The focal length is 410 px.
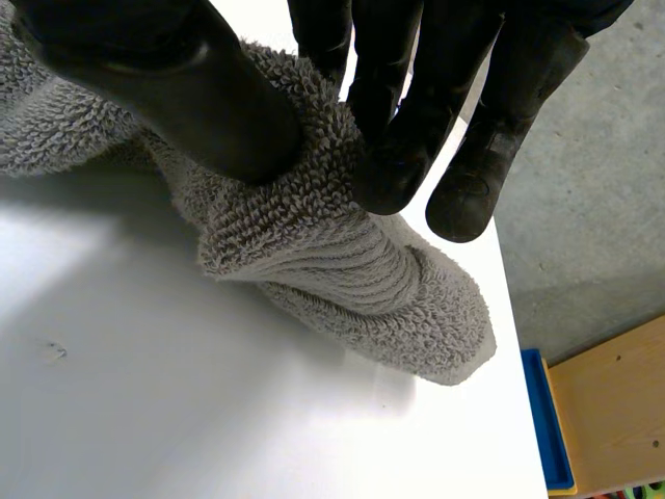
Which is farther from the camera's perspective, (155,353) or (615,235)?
(615,235)

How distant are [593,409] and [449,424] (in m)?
0.800

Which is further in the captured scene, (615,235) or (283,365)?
(615,235)

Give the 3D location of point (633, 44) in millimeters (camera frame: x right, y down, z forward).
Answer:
(437, -290, 582)

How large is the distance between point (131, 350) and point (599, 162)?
0.776m

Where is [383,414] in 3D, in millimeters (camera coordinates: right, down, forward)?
(29, 88, 213)

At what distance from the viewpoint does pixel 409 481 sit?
203mm

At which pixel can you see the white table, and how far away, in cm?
(157, 395), 15.1 cm

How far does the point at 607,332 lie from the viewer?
0.894 m

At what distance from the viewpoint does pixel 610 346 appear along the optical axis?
0.883 metres

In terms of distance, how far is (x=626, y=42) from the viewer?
58.2cm

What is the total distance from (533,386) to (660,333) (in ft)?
0.895

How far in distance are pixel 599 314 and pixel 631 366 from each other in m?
0.114

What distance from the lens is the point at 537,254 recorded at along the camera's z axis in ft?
2.677

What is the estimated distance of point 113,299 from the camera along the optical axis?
0.158 meters

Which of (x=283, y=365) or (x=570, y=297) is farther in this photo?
(x=570, y=297)

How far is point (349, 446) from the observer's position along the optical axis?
0.630 ft

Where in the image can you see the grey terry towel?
(343,261)

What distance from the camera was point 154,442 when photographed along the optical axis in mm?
143
